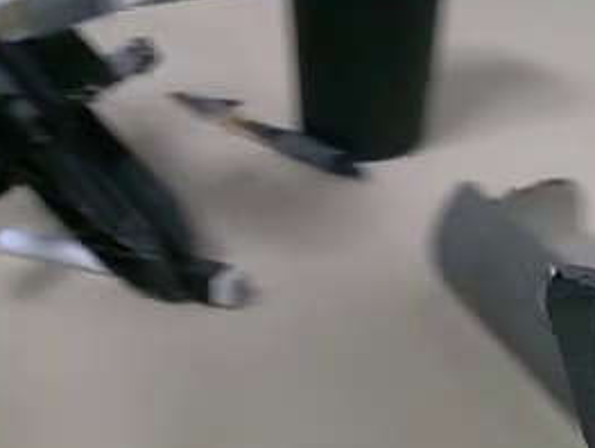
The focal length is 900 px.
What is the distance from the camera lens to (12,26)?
0.286m

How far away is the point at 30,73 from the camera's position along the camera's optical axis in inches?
11.48

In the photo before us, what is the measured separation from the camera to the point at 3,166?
30.2 centimetres

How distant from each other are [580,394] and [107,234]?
22.2 cm

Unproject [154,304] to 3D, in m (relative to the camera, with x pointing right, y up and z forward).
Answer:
(-0.049, -0.028, 0.305)

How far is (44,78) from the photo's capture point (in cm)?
29.6

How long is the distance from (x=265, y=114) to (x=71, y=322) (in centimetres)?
19.8

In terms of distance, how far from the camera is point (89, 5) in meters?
0.291

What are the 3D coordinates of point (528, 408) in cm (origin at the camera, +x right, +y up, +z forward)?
(6.3, -5.1, 25.9)

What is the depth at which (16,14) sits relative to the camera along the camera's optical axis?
283mm

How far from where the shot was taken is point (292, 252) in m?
0.336

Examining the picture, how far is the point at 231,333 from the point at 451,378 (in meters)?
0.069

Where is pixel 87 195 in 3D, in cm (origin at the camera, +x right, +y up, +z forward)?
(-7.1, 1.0, 29.8)

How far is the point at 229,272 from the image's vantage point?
0.991 ft

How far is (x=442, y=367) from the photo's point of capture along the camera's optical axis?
0.908 ft
